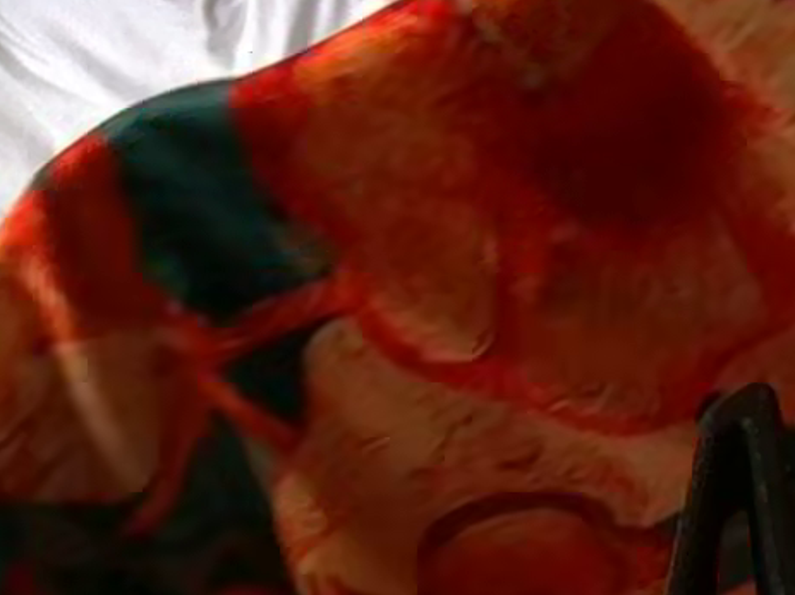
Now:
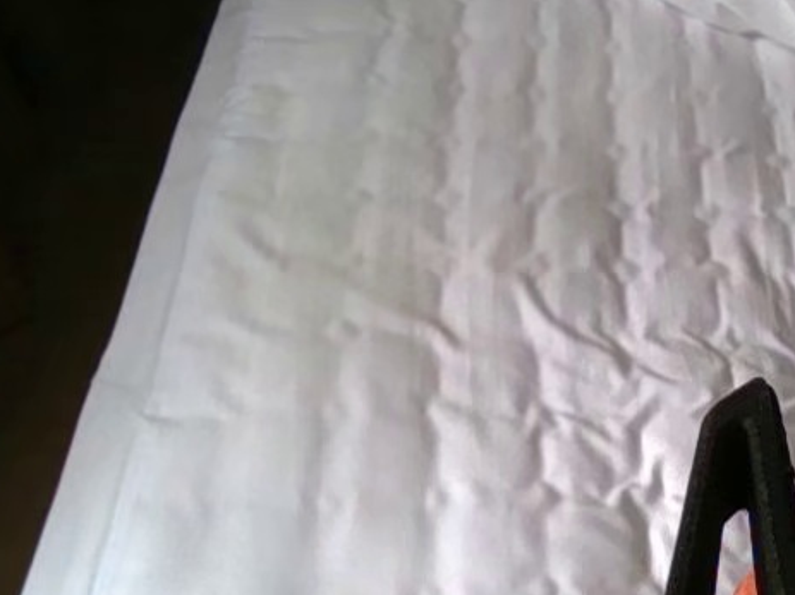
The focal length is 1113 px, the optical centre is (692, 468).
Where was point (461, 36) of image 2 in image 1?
out of view
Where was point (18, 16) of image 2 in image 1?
out of view
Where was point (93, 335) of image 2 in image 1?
out of view
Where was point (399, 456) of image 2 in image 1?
out of view
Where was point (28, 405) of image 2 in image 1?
out of view
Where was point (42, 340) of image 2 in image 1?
out of view
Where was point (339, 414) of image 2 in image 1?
out of view
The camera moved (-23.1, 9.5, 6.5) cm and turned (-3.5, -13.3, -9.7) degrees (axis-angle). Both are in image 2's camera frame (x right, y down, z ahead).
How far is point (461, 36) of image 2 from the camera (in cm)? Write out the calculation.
In image 1: out of view, so can't triangulate
Depth by eye: about 92.3 cm
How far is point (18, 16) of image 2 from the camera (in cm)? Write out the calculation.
In image 1: out of view, so can't triangulate
Depth by eye: about 150.6 cm
